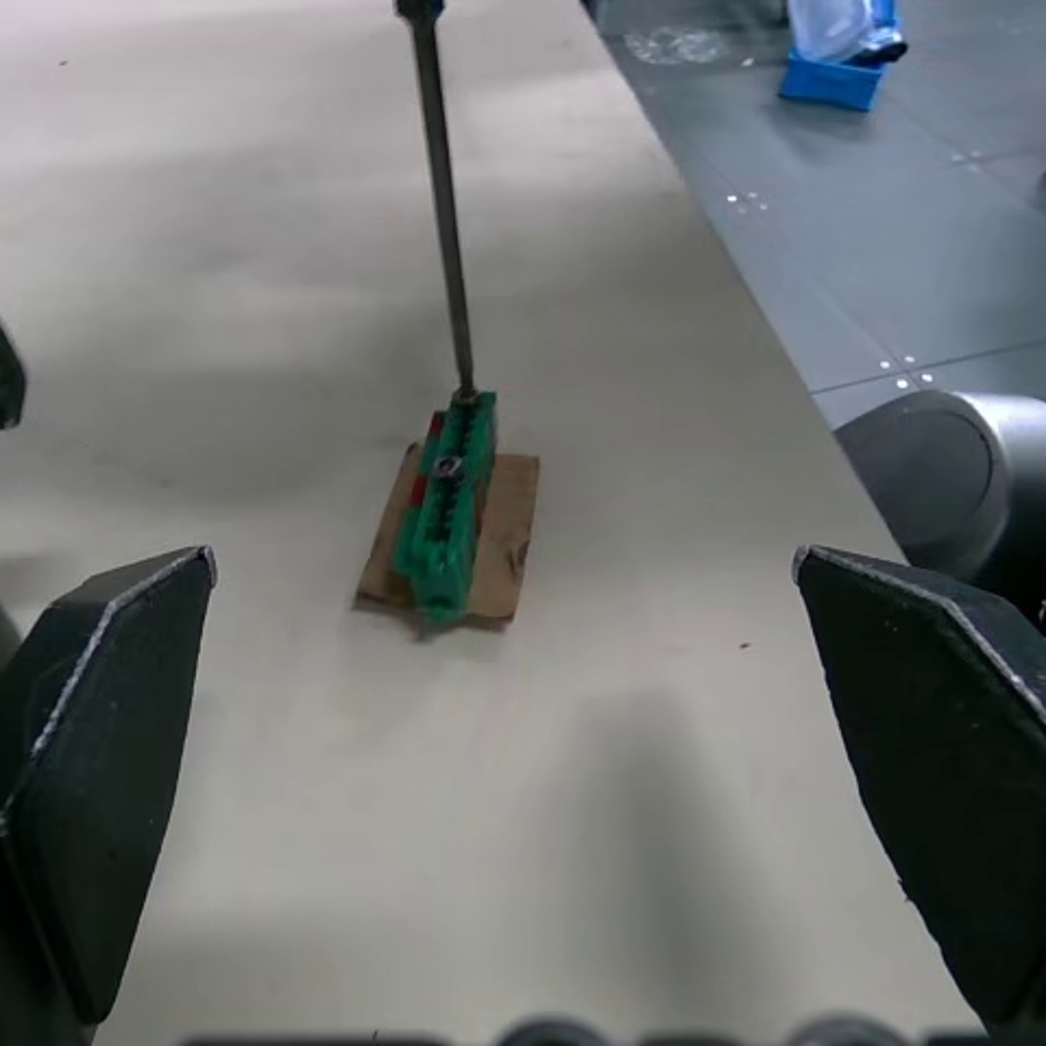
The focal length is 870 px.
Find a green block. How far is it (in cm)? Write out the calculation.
Location: (436, 539)
Endpoints: (413, 498), (482, 510)
Size in the image = √((482 − 413)² + (510 − 498)²) = 70 px
True size ≈ 1.2 cm
Depth = focal length × true size / size in the image = 870 × 1.2 / 70 = 14.9 cm
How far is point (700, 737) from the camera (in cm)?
13.3
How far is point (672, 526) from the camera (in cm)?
15.8
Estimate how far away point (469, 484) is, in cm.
14.7
